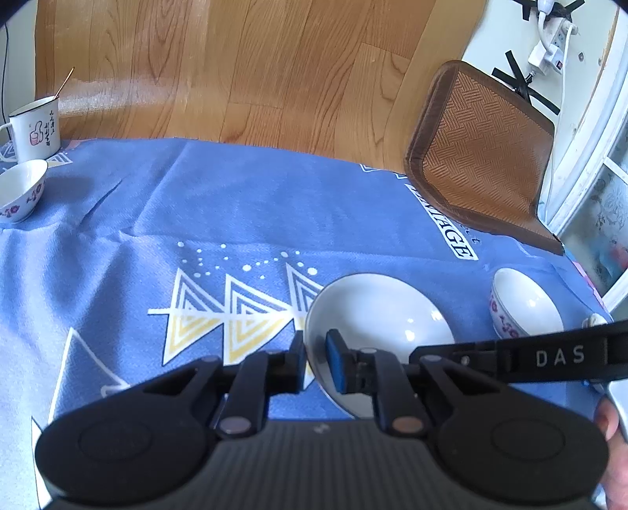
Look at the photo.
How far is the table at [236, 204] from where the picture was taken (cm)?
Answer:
Approx. 26.6 centimetres.
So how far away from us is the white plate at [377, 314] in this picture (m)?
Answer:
Approx. 0.176 metres.
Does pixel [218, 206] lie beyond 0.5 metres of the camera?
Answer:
No.
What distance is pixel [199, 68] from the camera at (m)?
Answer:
Approx. 0.340 metres.
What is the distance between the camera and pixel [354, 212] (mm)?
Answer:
Approx. 311 millimetres.
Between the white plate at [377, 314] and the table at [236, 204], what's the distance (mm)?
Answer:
Approx. 171 millimetres.
